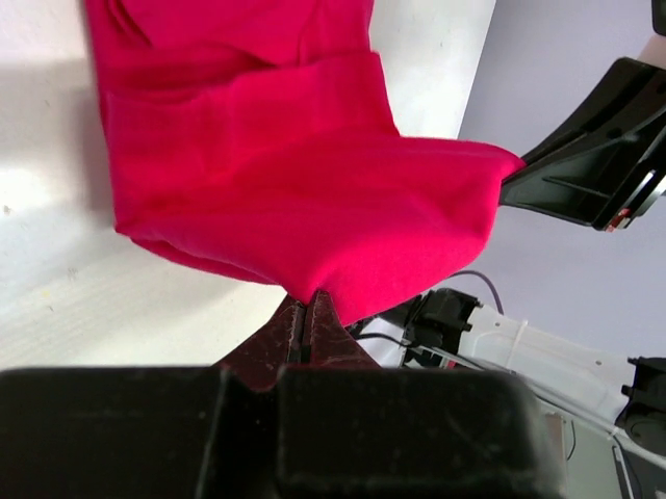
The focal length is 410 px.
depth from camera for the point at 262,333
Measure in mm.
Around 100mm.
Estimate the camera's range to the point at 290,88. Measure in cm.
Around 26.5cm.
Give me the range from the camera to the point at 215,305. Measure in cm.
Around 31.0cm.
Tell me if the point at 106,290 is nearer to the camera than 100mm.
No.
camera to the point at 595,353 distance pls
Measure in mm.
Around 498mm.
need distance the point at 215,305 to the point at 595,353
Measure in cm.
Around 46.4cm.
